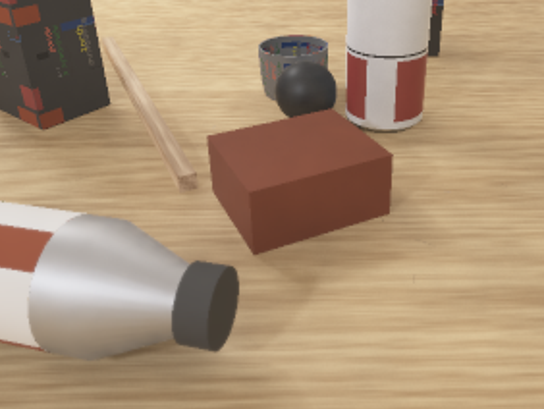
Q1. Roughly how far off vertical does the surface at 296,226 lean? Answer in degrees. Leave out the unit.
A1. 0

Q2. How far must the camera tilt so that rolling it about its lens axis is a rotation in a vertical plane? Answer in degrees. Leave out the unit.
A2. 33

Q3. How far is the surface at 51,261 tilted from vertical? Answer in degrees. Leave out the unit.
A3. 58

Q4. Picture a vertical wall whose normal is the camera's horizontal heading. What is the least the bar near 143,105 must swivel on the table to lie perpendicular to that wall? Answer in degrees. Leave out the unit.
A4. 21

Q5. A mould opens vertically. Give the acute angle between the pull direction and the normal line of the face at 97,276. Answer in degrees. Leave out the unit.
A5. 43

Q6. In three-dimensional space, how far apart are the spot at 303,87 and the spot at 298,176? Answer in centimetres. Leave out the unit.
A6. 11.9

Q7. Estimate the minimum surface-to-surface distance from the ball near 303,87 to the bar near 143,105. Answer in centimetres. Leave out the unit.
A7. 7.3

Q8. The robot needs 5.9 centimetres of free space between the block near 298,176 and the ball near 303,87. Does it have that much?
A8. no

